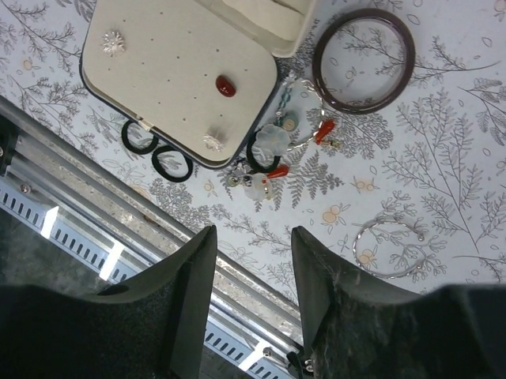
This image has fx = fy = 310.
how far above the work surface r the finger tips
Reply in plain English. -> The tool tip's height over the work surface is 152 millimetres.
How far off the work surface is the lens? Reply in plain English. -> The camera is 282 millimetres above the work surface.
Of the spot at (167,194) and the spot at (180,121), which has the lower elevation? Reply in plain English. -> The one that's lower is the spot at (167,194).
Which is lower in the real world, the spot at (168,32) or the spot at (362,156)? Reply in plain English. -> Of the spot at (168,32) and the spot at (362,156), the spot at (362,156) is lower.
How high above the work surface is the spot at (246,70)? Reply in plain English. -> Measured up from the work surface, the spot at (246,70) is at 35 millimetres.
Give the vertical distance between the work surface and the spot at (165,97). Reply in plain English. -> Measured up from the work surface, the spot at (165,97) is at 34 millimetres.
